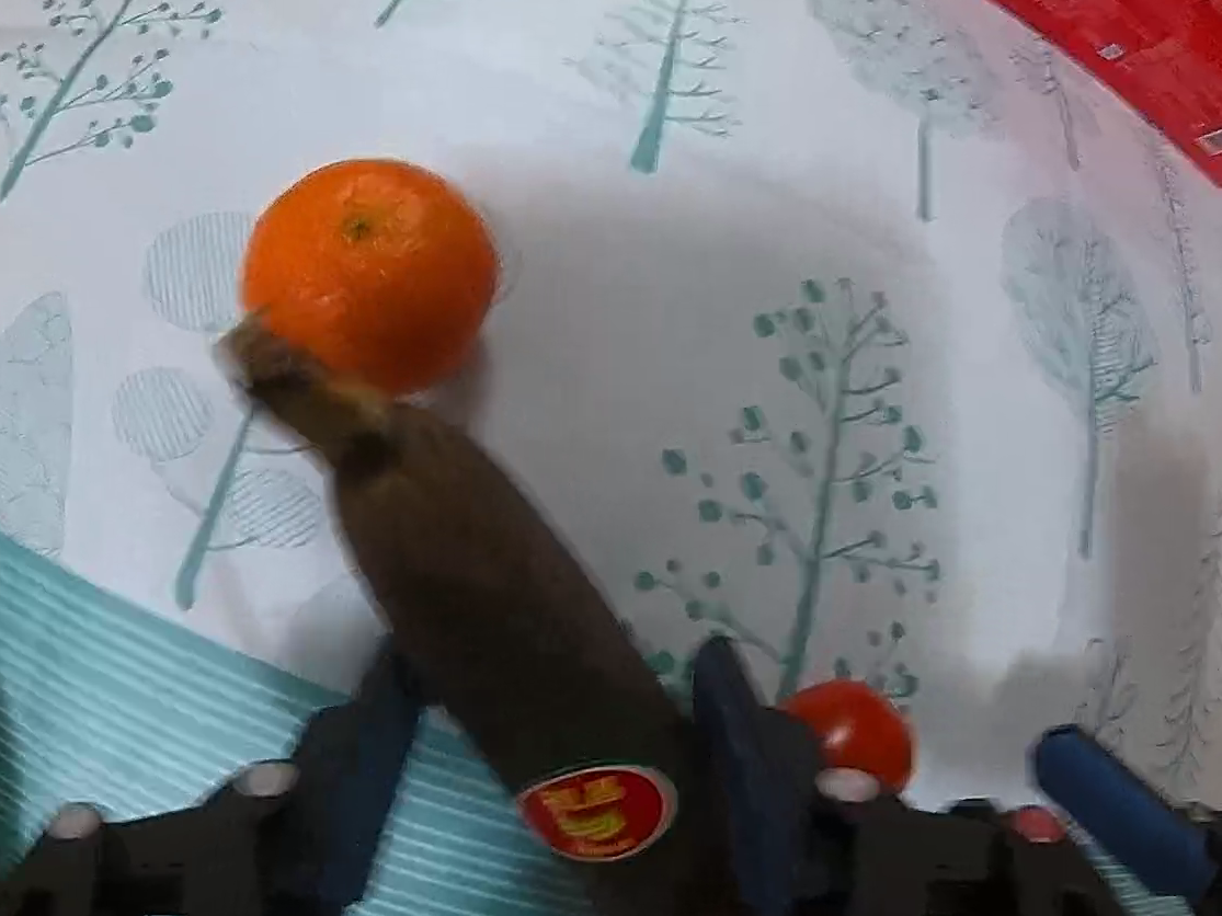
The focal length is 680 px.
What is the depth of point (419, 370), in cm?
11.2
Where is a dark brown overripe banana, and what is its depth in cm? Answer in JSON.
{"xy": [486, 606], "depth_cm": 9.1}
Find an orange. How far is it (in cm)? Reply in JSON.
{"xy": [369, 267], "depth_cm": 9.9}
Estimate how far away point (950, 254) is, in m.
0.160
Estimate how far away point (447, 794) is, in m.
0.123
